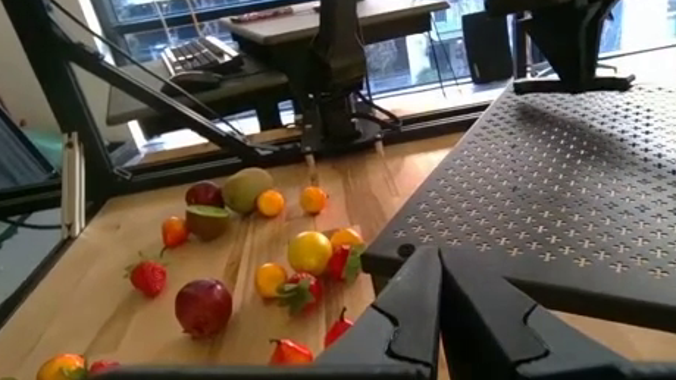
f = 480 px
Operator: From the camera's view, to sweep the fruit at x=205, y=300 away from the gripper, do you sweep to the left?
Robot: Yes
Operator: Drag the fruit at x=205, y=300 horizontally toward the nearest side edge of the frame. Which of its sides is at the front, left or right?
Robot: Left
